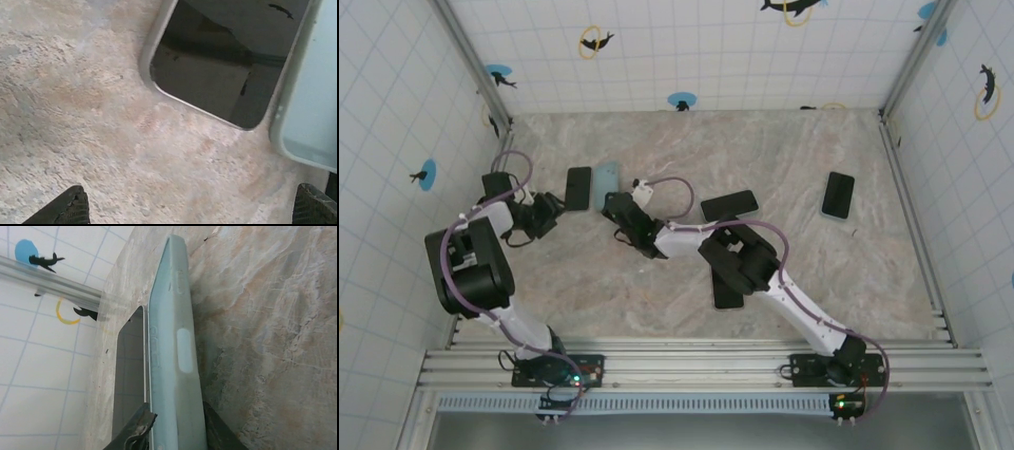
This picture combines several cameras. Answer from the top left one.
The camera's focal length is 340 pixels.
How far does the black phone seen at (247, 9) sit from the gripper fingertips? 8.4 centimetres, roughly.
